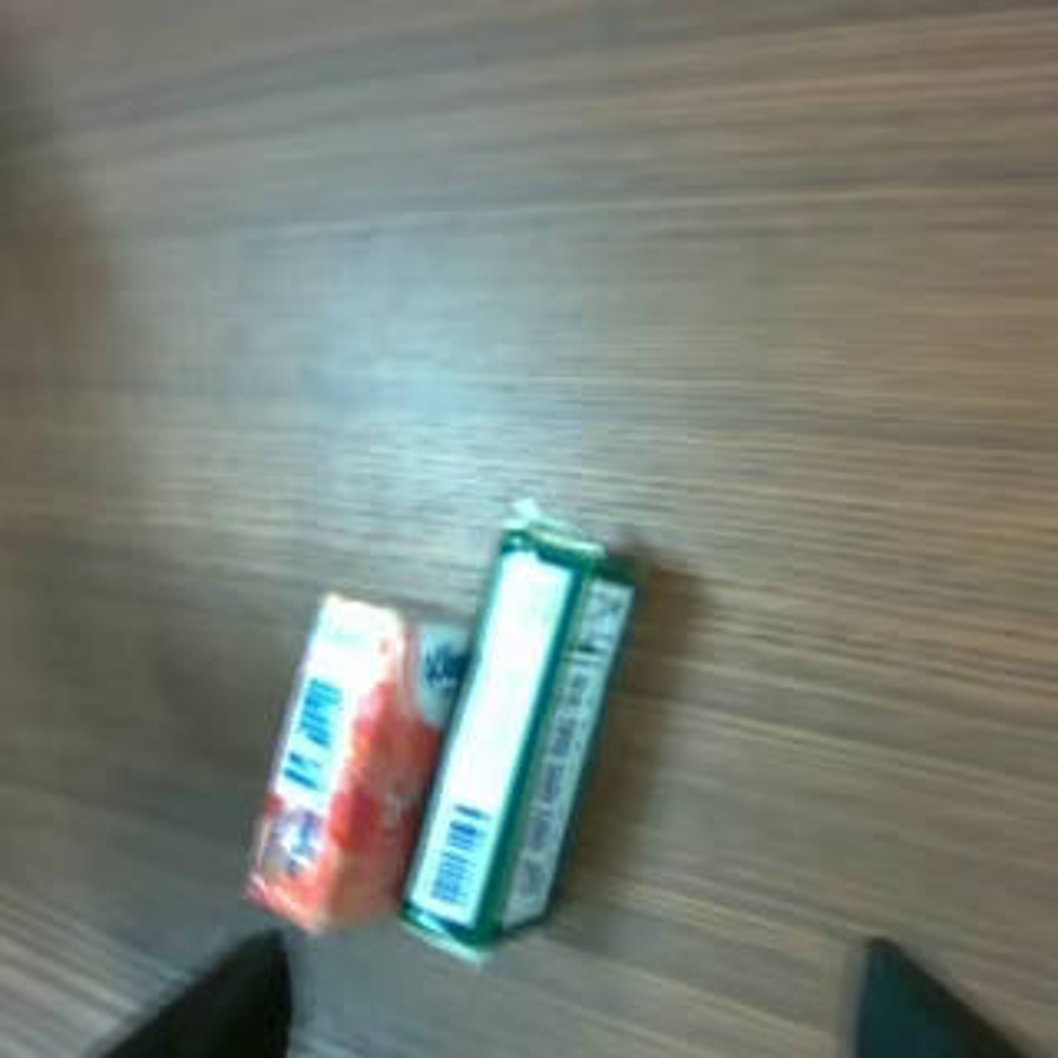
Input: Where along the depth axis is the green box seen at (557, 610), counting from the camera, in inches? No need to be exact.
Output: Roughly 9 inches
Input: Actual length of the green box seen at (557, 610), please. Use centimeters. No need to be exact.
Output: Roughly 10 centimeters
